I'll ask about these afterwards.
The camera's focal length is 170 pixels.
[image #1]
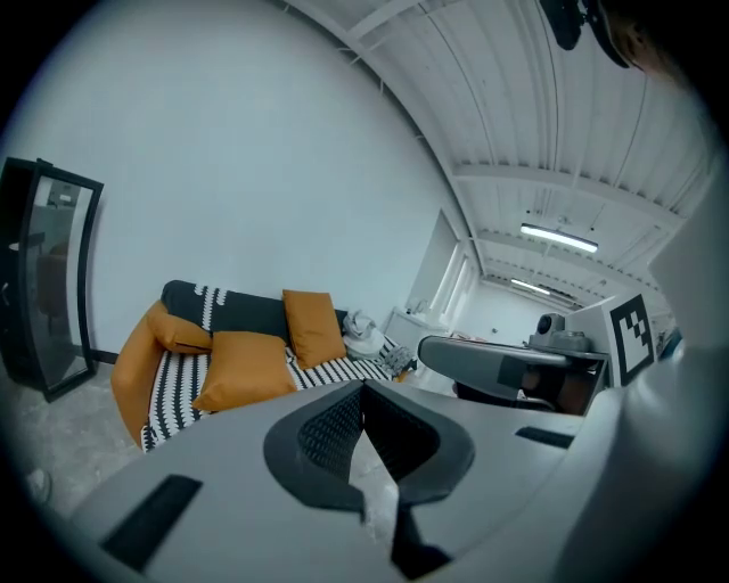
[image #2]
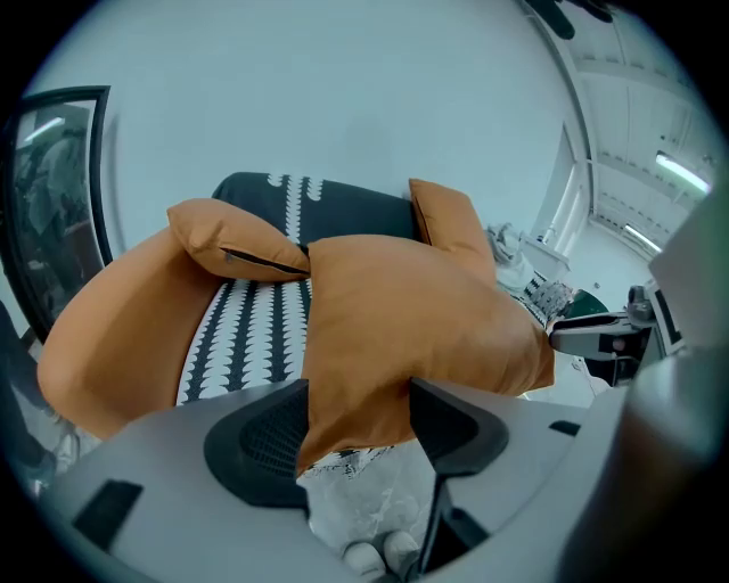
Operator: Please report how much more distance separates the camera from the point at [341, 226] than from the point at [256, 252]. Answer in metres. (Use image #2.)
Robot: 0.28 m
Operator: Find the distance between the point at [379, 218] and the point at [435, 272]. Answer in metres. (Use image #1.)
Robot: 1.66 m
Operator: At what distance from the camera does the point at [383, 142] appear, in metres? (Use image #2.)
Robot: 0.53 m
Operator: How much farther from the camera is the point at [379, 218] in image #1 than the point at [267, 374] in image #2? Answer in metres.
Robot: 1.29 m
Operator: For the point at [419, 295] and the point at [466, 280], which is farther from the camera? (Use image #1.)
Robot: The point at [466, 280]
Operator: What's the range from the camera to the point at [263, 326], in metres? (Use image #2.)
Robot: 0.30 m
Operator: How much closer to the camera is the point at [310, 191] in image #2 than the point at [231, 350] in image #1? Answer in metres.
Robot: 0.09 m
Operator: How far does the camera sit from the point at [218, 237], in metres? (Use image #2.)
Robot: 0.20 m
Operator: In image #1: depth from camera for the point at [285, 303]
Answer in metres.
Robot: 1.06 m
